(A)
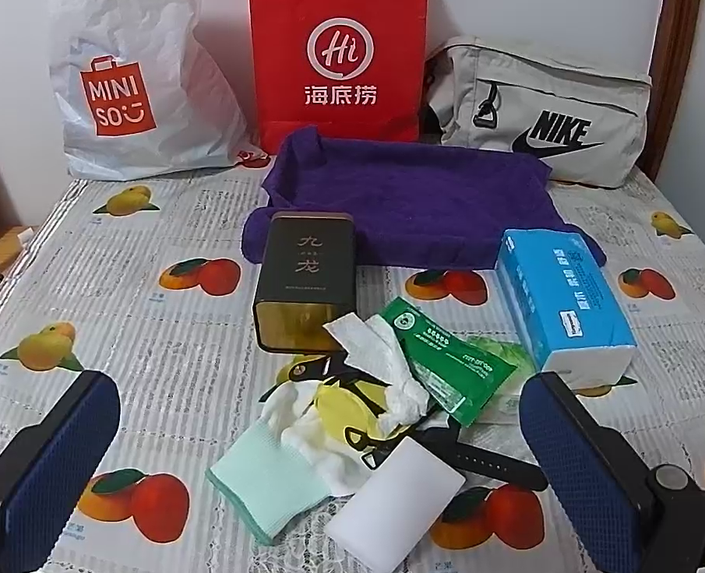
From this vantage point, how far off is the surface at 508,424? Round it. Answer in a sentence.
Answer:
From where the picture was taken, the surface at 508,424 is about 36 centimeters away.
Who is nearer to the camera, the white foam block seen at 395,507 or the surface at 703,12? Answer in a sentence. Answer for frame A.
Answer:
Measured from the camera, the closer of the white foam block seen at 395,507 and the surface at 703,12 is the white foam block seen at 395,507.
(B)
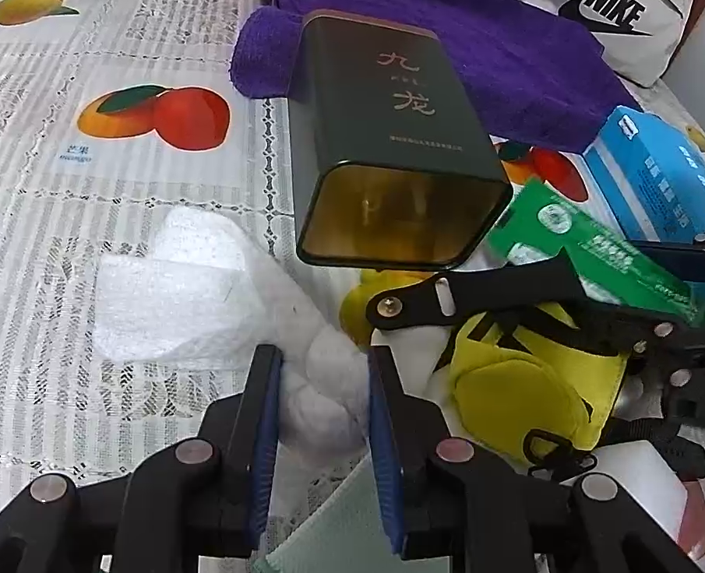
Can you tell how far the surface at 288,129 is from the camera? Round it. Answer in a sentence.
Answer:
As far as I can tell, the surface at 288,129 is 25 centimeters from the camera.
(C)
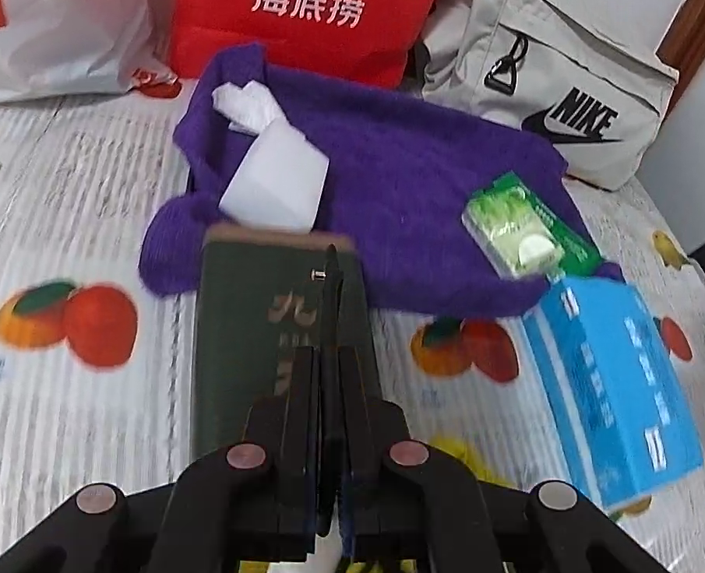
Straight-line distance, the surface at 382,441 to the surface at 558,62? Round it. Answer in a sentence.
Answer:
Taking depth into account, the surface at 382,441 and the surface at 558,62 are 47 centimeters apart.
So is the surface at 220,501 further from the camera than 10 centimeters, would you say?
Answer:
no
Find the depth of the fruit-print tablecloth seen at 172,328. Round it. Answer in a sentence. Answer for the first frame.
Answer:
Seen from the camera, the fruit-print tablecloth seen at 172,328 lies at a depth of 42 centimeters.
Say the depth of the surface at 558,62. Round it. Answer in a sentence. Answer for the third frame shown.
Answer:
The distance from the camera to the surface at 558,62 is 42 centimeters.
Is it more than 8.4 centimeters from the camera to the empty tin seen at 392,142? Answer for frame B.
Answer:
yes
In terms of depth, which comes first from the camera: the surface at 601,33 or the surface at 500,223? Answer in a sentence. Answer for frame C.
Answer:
Weighing the surface at 601,33 against the surface at 500,223 for camera distance, the nearer is the surface at 500,223.
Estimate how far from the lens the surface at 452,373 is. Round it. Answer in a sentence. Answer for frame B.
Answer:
The picture puts the surface at 452,373 at a depth of 17 centimeters.
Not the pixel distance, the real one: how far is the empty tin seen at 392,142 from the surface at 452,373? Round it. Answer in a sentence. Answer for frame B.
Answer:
In the real scene, the empty tin seen at 392,142 and the surface at 452,373 are separated by 9 centimeters, point to point.
